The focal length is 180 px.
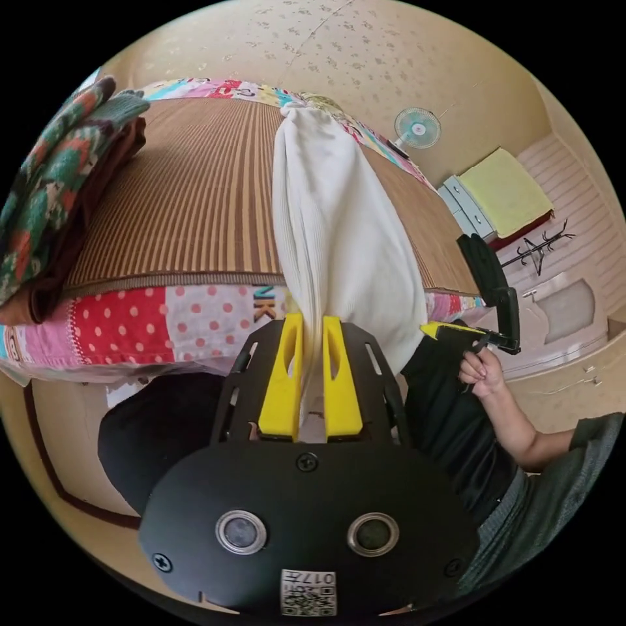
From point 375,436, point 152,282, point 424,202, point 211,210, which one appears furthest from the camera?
point 424,202

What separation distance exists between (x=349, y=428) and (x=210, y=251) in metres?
0.198

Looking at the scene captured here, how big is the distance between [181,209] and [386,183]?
66.9 centimetres

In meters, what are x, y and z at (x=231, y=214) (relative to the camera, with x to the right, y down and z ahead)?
(-0.104, -0.130, 0.194)

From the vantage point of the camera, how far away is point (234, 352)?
7.29 inches

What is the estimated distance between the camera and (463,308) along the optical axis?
512 millimetres

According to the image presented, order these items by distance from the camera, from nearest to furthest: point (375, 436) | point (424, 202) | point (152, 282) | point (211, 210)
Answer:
point (375, 436) → point (152, 282) → point (211, 210) → point (424, 202)

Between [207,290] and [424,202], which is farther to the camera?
[424,202]

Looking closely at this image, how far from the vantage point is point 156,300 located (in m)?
0.133

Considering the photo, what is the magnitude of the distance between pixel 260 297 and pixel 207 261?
6.8cm

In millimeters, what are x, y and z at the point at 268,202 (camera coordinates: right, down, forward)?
(-67, -168, 228)

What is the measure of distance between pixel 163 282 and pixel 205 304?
0.047 m

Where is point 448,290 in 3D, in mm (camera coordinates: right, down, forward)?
(394, -86, 455)

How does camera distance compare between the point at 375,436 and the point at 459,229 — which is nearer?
the point at 375,436

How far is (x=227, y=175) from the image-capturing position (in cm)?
21.1

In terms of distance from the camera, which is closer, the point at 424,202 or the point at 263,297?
the point at 263,297

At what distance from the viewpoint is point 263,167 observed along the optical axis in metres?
0.251

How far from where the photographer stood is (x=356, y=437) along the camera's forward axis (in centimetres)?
6.0

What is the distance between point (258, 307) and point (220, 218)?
0.123 metres

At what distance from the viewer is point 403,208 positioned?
20.34 inches

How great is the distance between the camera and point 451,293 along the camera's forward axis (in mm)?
460

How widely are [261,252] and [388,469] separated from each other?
21.4 cm

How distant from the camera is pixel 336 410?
2.68 inches
